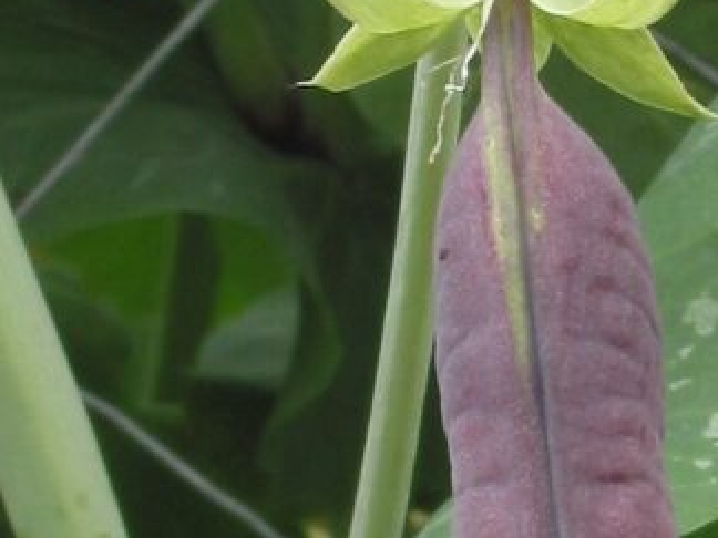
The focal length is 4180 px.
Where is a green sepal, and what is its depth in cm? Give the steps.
Pixel: (626, 65)
Edges: (544, 16), (714, 116)
Apparent size = sqrt((714 - 544)**2 + (116 - 16)**2) = 197 px
Physical size ~ 1.1 cm
Distance from the camera = focal length * physical size / apparent size = 4180 * 1.1 / 197 = 23.3 cm
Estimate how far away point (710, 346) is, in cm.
32.4
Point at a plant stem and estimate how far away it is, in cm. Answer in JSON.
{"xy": [382, 432], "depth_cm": 25.5}
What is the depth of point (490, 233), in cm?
22.2
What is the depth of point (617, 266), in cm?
22.3
